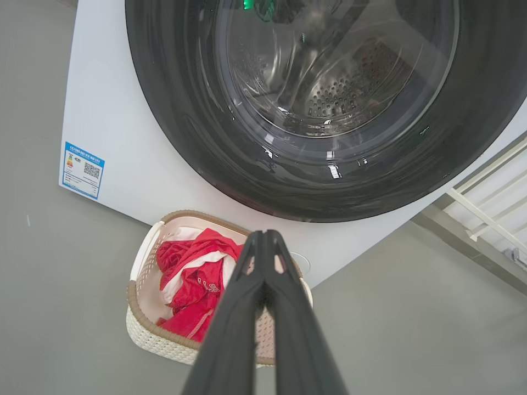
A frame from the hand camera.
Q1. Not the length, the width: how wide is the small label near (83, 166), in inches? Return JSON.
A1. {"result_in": 2.8}

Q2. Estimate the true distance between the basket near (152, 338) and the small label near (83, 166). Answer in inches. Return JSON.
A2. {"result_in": 13.3}

